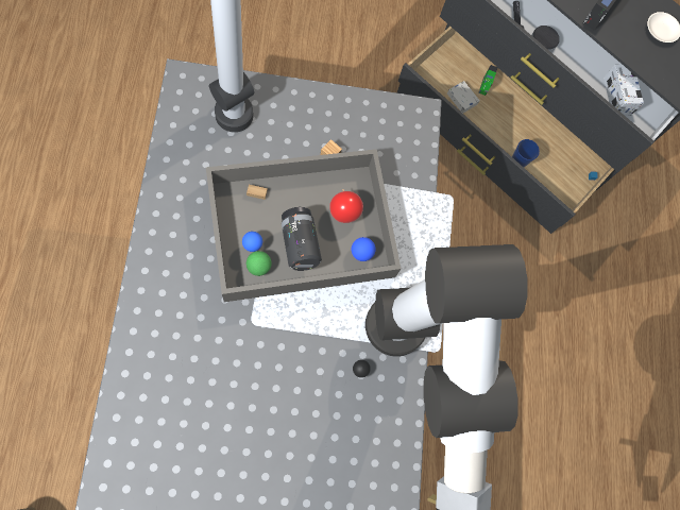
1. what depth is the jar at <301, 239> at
1.47 meters
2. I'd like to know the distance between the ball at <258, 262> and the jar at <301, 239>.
0.11 meters
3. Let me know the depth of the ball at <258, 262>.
1.50 meters
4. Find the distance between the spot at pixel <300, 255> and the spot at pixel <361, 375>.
0.30 meters
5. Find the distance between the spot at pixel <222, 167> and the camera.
1.54 meters
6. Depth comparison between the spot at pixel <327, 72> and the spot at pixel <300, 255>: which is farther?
the spot at pixel <327, 72>
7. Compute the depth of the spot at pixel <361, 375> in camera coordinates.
1.48 meters
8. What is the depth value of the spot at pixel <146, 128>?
2.36 meters
